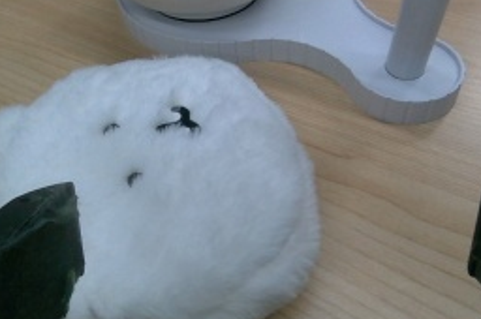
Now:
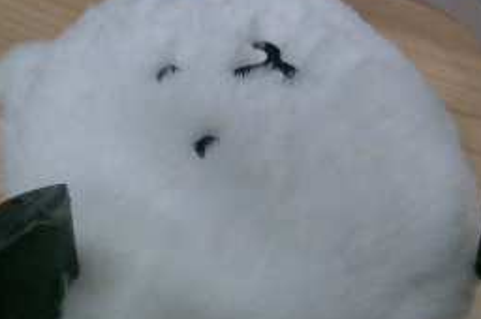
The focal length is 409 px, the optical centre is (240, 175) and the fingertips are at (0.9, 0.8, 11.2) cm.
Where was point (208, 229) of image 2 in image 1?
[130, 234]
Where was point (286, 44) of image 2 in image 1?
[194, 108]
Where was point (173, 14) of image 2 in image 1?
[117, 86]
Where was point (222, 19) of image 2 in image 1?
[151, 91]
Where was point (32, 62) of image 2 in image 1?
[13, 121]
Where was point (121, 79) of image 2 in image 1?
[77, 133]
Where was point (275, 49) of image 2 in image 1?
[186, 111]
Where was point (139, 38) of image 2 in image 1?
[92, 104]
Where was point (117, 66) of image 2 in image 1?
[74, 124]
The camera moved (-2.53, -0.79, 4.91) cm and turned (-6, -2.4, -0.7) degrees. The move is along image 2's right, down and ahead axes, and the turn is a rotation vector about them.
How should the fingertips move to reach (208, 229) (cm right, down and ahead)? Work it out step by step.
In image 1: (130, 234)
Lens distortion: small
Corrected for the turn = (130, 234) rotated by (6, 2.4, 0.7) degrees = (149, 189)
Shift in x = 149 - 208 = -59 px
Pixels from centre = 149 - 240 = -91 px
Depth = (focal length · move right - pixels from centre · move ahead) / shift = (409 · (-2.53) - (-91) · 4.91) / (-59) = (-1034.77 - (-446.81)) / (-59) = -587.96 / (-59) = 10.0 cm
Right of the camera = (x - centre x) · depth / focal length = (208 - 240) · 10.0 / 409 = -0.8 cm
Down from the camera = (y - centre y) · depth / focal length = (229 - 175) · 10.0 / 409 = 1.3 cm
From the fingertips = (right, down, depth) - fingertips = (-0.8, 1.3, 10.0) - (0.9, 0.8, 11.2) = (-1.7, 0.5, -1.2) cm
Between the fingers? yes
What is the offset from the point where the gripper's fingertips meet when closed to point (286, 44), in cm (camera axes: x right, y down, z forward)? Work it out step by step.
In image 1: (194, 108)
Lens distortion: small
Corrected for the turn = (194, 108) rotated by (6, 2.4, 0.7) degrees = (212, 63)
Shift in x = 212 - 286 = -74 px
Pixels from centre = 212 - 240 = -28 px
Depth = (focal length · move right - pixels from centre · move ahead) / shift = (409 · (-2.53) - (-28) · 4.91) / (-74) = (-1034.77 - (-137.48)) / (-74) = -897.29 / (-74) = 12.1 cm
Right of the camera = (x - centre x) · depth / focal length = (286 - 240) · 12.1 / 409 = 1.4 cm
Down from the camera = (y - centre y) · depth / focal length = (44 - 175) · 12.1 / 409 = -3.9 cm
From the fingertips = (right, down, depth) - fingertips = (1.4, -3.9, 12.1) - (0.9, 0.8, 11.2) = (0.5, -4.7, 0.9) cm
Between the fingers? no
